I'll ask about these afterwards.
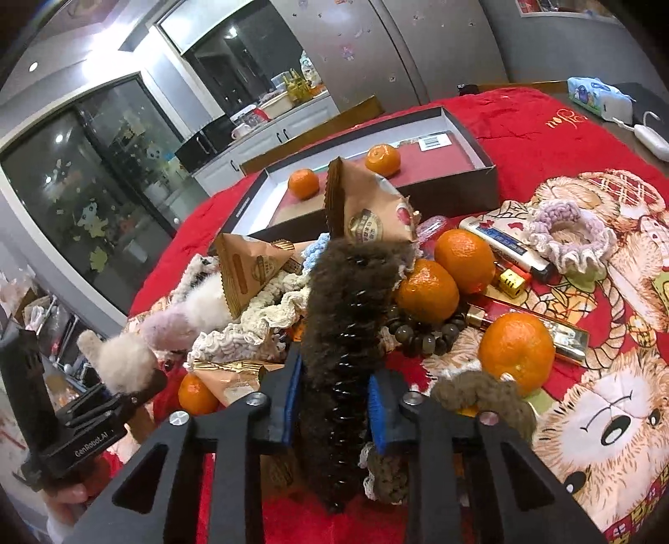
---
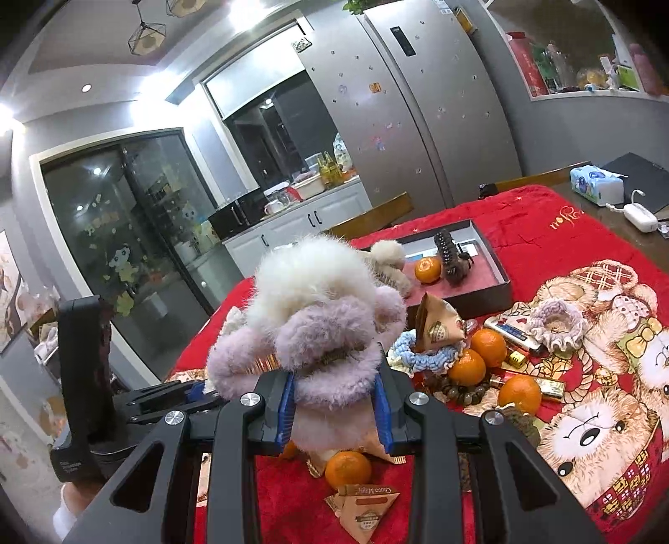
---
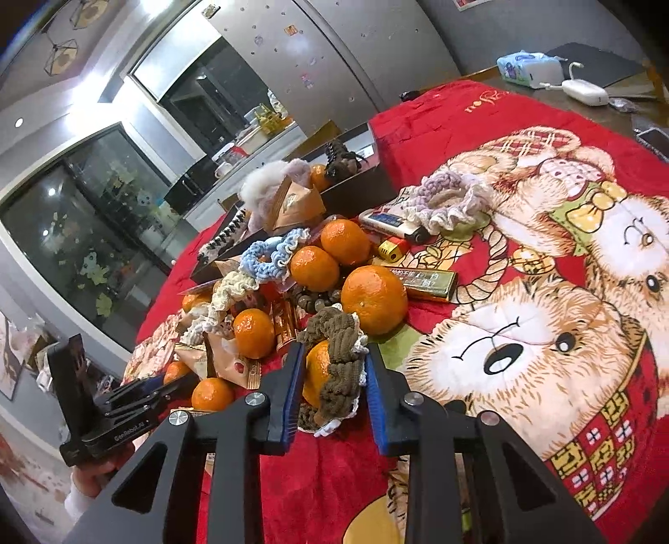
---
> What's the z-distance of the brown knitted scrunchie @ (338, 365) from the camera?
10.8 cm
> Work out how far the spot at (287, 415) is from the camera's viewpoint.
7.3 cm
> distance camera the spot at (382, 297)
13.5 cm
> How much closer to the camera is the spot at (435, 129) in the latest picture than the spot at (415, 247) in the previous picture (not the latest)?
16.6 cm
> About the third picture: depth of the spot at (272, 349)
19.4 cm
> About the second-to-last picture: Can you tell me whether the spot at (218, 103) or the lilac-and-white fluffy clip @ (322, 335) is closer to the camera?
The lilac-and-white fluffy clip @ (322, 335)
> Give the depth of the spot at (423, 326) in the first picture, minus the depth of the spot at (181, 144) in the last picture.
-167.6 cm
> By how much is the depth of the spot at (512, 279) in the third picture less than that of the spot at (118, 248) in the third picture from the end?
114.8 cm
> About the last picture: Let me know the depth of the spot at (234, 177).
174.4 cm
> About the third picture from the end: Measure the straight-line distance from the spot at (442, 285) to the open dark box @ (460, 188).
10.1 cm
